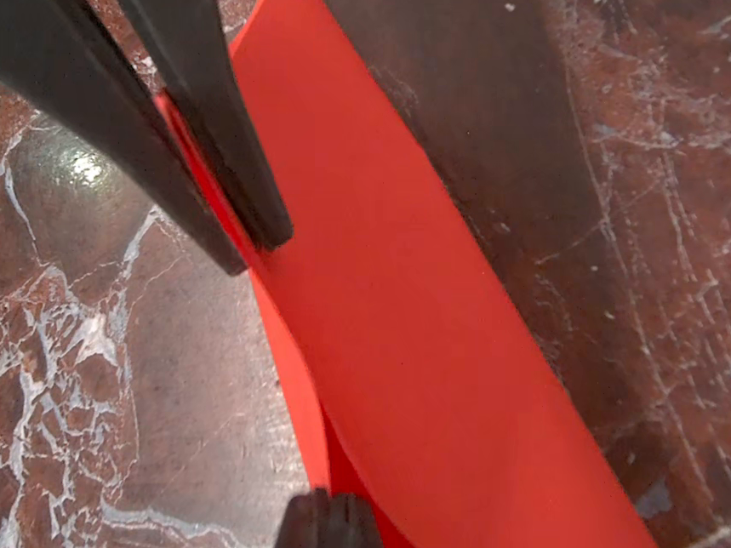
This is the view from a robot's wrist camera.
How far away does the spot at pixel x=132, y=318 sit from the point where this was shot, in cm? 20.7 centimeters
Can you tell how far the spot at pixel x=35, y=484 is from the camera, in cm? 20.5 centimeters
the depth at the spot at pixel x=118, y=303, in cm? 21.0 centimeters
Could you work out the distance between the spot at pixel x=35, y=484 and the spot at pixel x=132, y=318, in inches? 2.5 inches
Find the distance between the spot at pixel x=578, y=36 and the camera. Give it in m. 0.171 meters
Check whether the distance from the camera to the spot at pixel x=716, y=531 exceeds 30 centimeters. no
